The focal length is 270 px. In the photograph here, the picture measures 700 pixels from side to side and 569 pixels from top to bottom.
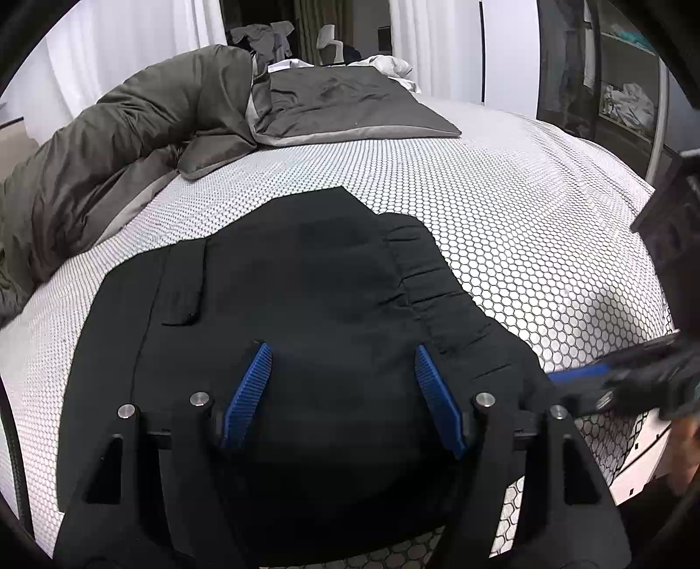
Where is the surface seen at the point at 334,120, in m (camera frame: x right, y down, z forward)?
(-0.016, -0.355, 0.531)

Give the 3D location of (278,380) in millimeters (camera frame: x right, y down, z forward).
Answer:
(-30, 49, 119)

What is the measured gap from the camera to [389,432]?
0.097m

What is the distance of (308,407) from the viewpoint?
0.353 ft

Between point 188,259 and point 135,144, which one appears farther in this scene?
point 135,144

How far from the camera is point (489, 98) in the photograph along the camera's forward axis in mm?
1499

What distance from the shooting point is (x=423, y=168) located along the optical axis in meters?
0.360

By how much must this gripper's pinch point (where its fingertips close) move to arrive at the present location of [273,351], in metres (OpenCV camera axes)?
(-0.035, 0.004, 0.002)

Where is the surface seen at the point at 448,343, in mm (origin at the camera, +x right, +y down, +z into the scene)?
(55, 34, 127)

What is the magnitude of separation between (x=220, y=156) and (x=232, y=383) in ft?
1.935

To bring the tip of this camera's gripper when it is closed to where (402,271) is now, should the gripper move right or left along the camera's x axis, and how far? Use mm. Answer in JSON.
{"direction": "right", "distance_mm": 39}

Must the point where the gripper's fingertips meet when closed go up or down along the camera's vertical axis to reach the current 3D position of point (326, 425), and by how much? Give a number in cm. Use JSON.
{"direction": "down", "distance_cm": 2.8}

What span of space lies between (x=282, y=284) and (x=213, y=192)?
13.91 inches

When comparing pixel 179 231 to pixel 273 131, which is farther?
pixel 273 131

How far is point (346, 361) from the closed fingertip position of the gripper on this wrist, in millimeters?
8

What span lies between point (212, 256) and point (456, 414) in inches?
7.58

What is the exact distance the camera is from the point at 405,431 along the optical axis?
0.096 meters

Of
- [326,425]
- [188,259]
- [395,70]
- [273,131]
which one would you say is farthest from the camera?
[395,70]

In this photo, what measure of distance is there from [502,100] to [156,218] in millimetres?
2245

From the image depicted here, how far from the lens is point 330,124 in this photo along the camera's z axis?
1.713 feet

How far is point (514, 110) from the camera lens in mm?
1400

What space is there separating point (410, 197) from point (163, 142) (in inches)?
25.06

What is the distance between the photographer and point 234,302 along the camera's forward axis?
6.38 inches

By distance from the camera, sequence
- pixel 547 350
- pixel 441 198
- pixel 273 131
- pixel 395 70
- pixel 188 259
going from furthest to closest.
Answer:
pixel 395 70
pixel 273 131
pixel 441 198
pixel 188 259
pixel 547 350

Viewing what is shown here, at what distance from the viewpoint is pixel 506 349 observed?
119mm

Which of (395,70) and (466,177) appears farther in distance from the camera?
(395,70)

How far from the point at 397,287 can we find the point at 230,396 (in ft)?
0.371
